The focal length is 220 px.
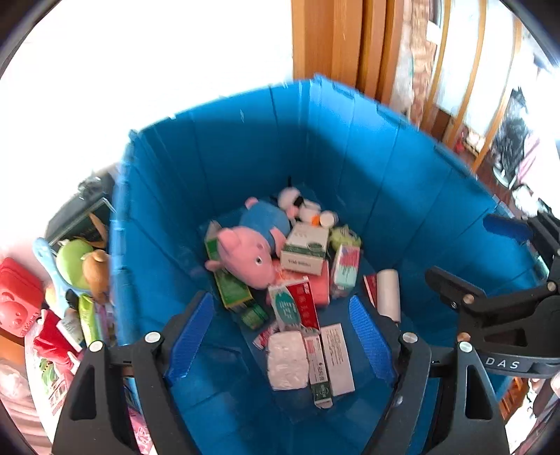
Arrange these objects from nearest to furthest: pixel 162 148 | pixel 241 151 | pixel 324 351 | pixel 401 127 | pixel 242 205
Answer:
pixel 401 127
pixel 324 351
pixel 162 148
pixel 241 151
pixel 242 205

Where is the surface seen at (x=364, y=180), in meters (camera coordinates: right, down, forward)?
(0.164, -0.109, 0.383)

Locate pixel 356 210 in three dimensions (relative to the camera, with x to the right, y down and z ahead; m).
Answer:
(0.165, -0.056, 0.434)

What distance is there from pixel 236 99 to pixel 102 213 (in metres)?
0.414

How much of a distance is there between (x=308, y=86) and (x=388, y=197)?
0.289m

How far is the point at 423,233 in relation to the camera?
30.0 centimetres

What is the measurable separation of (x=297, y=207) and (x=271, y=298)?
21.9 cm

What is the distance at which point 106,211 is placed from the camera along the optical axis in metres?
0.404

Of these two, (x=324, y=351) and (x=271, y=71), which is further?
(x=271, y=71)

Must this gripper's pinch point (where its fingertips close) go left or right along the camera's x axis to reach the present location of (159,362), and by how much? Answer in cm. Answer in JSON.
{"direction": "left", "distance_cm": 4.4}

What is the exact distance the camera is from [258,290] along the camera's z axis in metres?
0.397

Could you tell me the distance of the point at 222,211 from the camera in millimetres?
530

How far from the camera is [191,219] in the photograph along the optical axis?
1.501 ft

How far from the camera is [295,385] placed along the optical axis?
0.743 feet

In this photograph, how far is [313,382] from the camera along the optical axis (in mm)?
294

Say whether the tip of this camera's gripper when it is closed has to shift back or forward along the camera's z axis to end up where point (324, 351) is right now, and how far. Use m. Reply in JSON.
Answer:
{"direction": "forward", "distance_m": 0.181}

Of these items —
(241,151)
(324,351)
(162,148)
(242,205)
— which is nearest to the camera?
(324,351)

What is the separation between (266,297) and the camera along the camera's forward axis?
15.23 inches

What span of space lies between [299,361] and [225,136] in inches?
16.79

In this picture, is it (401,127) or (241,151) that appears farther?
(241,151)

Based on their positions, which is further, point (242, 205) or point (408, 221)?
point (242, 205)

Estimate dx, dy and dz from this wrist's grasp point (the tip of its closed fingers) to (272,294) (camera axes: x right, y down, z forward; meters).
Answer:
(-0.011, 0.063, 0.226)

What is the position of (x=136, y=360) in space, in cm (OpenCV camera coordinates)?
(-5.2, 4.5, 5.5)

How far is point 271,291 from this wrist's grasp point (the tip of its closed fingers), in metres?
0.234

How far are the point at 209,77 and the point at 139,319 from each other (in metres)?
0.634

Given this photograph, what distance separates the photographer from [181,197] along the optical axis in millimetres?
431
